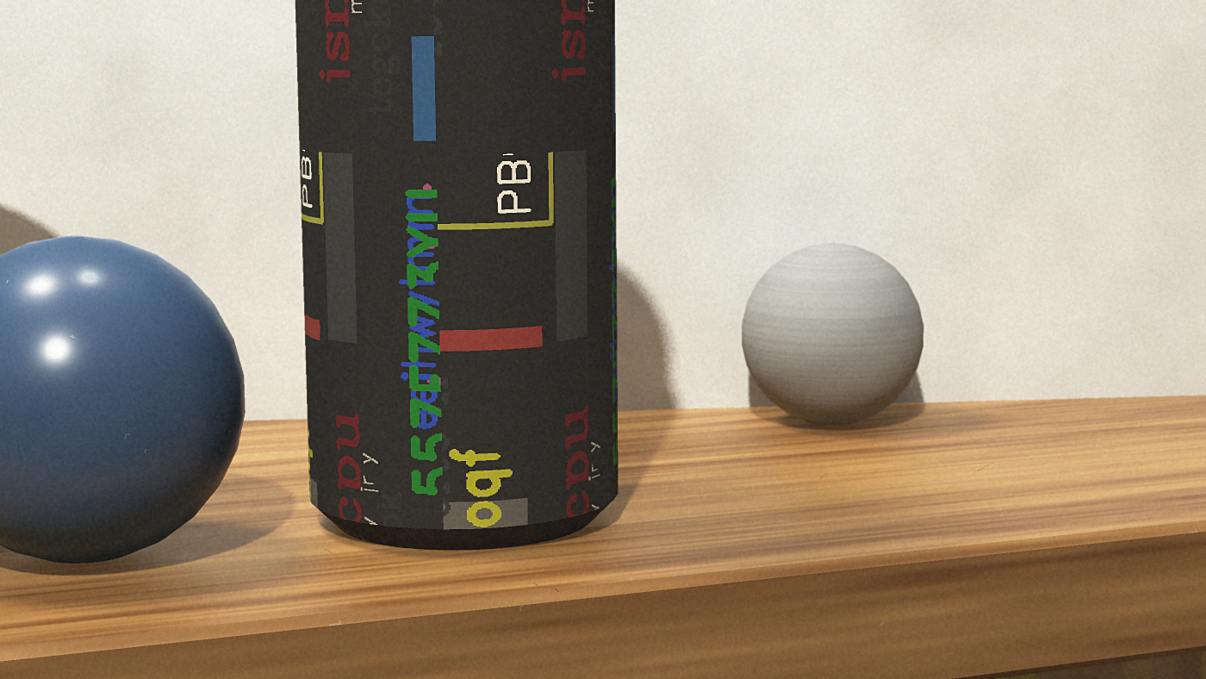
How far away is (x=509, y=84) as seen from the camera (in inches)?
16.24

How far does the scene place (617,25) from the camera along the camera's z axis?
1.870 ft

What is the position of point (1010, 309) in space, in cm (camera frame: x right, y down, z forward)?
(11.8, -0.9, 59.4)

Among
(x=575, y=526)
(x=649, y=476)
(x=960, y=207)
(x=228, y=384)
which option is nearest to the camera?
(x=228, y=384)

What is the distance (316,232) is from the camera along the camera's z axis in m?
0.430

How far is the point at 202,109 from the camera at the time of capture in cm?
56.2

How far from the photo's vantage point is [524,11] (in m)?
0.412

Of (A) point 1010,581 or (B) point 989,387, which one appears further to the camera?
(B) point 989,387

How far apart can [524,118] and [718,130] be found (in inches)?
6.70

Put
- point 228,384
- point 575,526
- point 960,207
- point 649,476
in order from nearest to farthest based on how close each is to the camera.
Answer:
1. point 228,384
2. point 575,526
3. point 649,476
4. point 960,207

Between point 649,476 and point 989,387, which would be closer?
point 649,476

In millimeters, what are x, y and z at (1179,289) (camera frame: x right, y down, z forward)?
(168, -15, 598)

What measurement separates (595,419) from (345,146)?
0.256 feet

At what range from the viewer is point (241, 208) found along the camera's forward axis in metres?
0.567

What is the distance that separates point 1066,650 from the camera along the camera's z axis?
0.442 m

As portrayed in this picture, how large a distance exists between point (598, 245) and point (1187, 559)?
0.147 meters

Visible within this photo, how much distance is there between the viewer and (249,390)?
0.574m

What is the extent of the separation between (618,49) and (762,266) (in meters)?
0.074

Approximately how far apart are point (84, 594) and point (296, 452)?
0.443 feet

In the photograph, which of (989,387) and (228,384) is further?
(989,387)

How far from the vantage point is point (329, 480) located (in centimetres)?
43.6

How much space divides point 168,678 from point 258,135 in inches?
8.81

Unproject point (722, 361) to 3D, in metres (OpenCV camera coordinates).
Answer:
(0.034, 0.006, 0.587)
